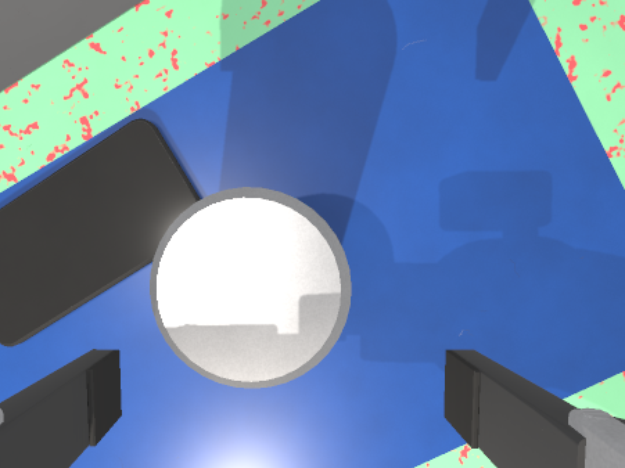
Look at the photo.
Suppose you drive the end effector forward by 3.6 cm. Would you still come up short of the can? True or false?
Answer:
false
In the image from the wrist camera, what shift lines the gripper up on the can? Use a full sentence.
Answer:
In the wrist camera view, aligning the jaws with the can takes a move of 1.1 cm to the left and 2.9 cm up.
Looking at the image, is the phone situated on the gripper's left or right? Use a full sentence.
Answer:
Measured against the claw, the phone lies left.
